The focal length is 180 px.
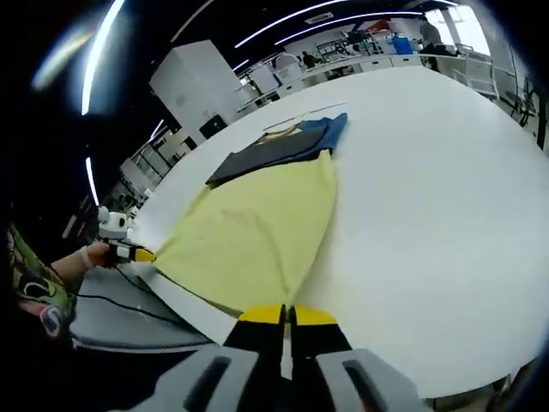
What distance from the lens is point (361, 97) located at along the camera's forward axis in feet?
1.29

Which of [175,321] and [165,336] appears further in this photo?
[175,321]

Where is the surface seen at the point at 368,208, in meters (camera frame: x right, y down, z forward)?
(0.084, -0.011, 0.168)

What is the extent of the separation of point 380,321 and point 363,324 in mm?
13

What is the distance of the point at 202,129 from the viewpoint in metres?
2.46

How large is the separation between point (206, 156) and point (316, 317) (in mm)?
895

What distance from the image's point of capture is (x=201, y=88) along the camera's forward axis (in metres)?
2.05

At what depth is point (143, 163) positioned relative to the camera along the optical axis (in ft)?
14.52

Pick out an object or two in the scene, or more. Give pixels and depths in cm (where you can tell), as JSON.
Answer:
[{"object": "grey mat", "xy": [119, 322]}, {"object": "white table", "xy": [429, 190], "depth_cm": 14.0}, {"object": "yellow garment", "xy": [258, 227], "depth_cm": 21.8}]

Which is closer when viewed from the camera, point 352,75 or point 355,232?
point 355,232

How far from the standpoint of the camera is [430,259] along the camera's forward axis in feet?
0.34

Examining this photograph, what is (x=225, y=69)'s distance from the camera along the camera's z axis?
2.31 metres

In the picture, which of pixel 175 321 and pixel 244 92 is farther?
pixel 244 92

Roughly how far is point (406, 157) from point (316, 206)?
0.444ft

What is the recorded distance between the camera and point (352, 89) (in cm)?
48.8

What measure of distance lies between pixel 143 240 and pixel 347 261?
0.70m

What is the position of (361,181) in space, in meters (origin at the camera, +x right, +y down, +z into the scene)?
(0.090, -0.044, 0.196)

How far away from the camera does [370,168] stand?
202 millimetres
